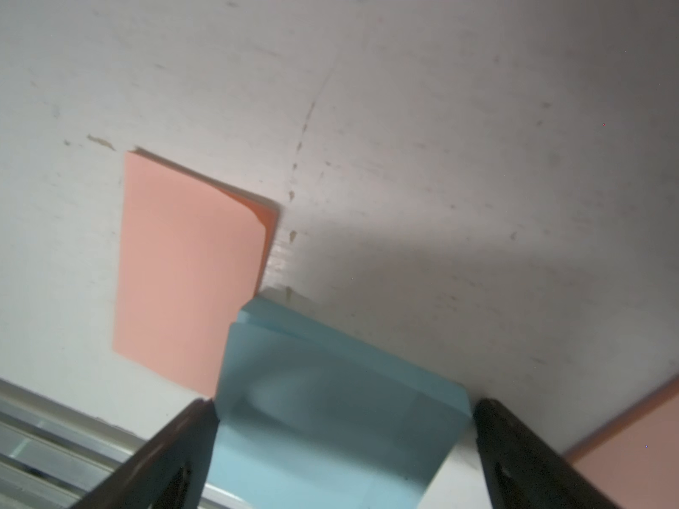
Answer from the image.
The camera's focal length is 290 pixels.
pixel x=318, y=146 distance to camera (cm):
8.1
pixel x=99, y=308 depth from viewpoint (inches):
4.4
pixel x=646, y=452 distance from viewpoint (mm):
90
